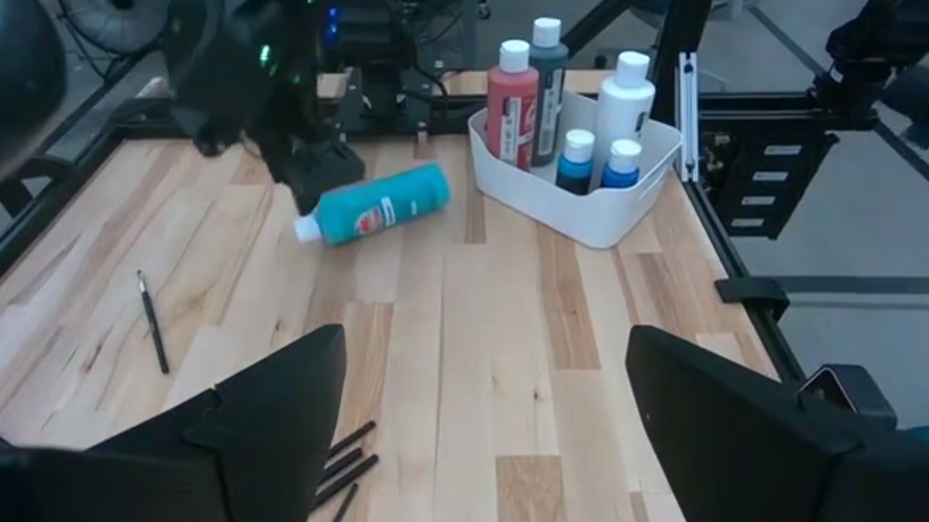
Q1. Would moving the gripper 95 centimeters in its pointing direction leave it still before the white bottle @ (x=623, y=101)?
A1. no

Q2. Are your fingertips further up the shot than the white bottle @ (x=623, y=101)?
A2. no

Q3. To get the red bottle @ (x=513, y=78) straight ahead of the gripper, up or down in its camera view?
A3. up

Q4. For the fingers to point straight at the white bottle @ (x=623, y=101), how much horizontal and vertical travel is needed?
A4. right by 14.5 centimeters / up by 3.2 centimeters

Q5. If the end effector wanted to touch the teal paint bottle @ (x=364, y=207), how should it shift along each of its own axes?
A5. left by 9.9 centimeters / down by 7.3 centimeters / forward by 41.3 centimeters

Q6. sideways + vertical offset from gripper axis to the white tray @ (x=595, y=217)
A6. right by 12.7 centimeters / down by 7.5 centimeters

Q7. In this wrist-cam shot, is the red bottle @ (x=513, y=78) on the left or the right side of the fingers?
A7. right

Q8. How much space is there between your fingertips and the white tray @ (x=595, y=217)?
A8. 41.3 centimeters

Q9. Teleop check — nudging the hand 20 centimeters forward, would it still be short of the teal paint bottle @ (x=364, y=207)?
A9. yes

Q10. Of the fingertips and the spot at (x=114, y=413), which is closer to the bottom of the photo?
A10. the spot at (x=114, y=413)

